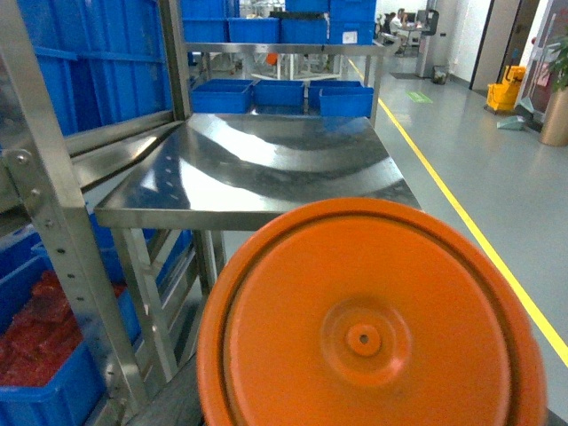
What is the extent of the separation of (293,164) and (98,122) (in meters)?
0.454

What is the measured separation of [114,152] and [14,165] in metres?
0.221

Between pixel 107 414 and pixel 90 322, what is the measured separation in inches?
9.92

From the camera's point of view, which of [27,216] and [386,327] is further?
[27,216]

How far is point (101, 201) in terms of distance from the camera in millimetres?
596

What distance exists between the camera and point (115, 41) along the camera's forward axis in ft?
2.631

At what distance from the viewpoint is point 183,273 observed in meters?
1.240

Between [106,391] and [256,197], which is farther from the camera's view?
[106,391]

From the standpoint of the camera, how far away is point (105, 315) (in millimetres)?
622

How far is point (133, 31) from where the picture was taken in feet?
2.870

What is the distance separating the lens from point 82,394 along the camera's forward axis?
68.5 centimetres

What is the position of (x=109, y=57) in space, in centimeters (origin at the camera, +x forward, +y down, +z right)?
(77.6, -35.9, -39.3)

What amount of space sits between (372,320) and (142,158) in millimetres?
822

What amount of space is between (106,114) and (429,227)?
88.8cm

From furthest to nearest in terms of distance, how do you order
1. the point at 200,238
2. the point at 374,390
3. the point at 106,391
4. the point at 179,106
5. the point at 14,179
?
the point at 200,238, the point at 179,106, the point at 106,391, the point at 14,179, the point at 374,390

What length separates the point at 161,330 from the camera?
0.751 meters

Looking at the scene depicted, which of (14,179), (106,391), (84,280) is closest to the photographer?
(14,179)

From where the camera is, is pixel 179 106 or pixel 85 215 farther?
pixel 179 106

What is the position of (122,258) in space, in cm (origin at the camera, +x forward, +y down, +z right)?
(63.1, 6.6, -29.5)

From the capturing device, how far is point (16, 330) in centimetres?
83.5

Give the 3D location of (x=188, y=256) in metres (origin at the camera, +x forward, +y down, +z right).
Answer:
(1.358, 0.132, -0.384)

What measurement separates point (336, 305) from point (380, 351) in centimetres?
1.4

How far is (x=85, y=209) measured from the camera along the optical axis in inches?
21.67
